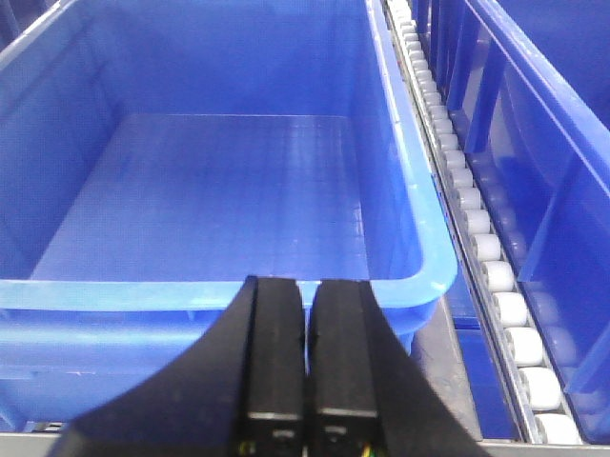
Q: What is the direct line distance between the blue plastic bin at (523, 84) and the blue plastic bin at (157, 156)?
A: around 386 mm
